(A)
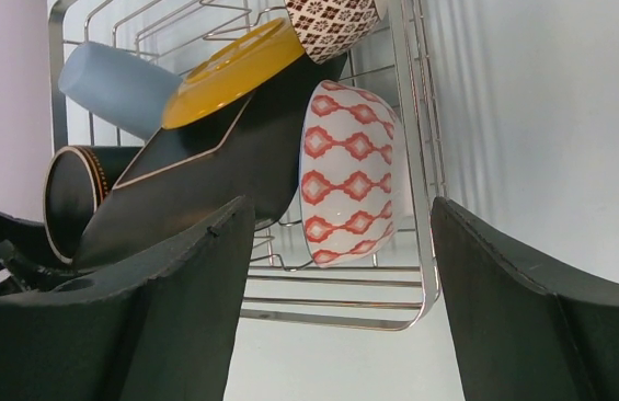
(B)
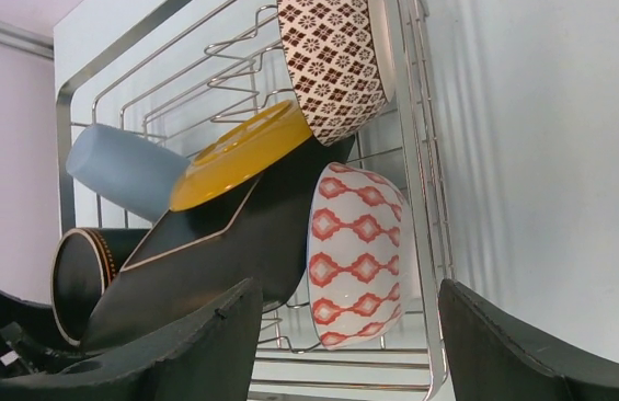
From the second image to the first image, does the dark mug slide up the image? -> yes
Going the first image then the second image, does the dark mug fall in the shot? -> yes
